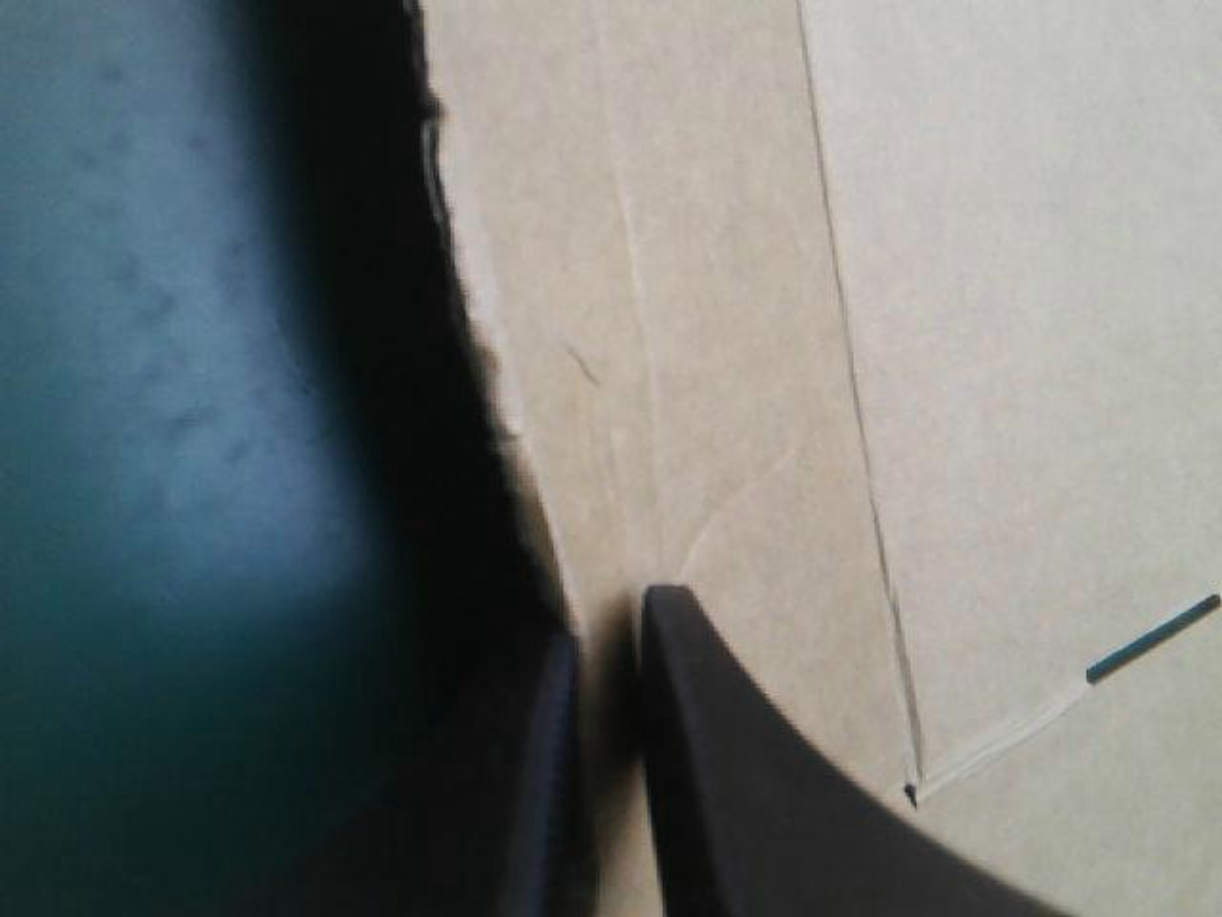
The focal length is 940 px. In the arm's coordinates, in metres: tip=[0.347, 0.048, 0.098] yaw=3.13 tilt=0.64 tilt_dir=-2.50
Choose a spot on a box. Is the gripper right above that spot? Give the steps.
Box: at (953, 287)
Where the gripper would land: (530, 626)
Offset right in the picture: about 0.101 m
Offset up in the picture: about 0.056 m
Picture right, in the arm's axes = (cos(yaw), sin(yaw)) = (cos(3.13), sin(3.13)) = (-1.000, 0.012)
Picture up, in the arm's axes = (-sin(yaw), cos(yaw)) = (-0.012, -1.000)
Move = offset right * picture right + offset up * picture up = 0.101 * (-1.000, 0.012) + 0.056 * (-0.012, -1.000) = (-0.102, -0.055) m
New position = tip + move = (0.347, 0.048) + (-0.102, -0.055) = (0.245, -0.007) m
Length of the move = sqrt((-0.102)^2 + (-0.055)^2) = 0.116 m
Lined up (within 0.02 m)? 0.116 >= 0.02, so no
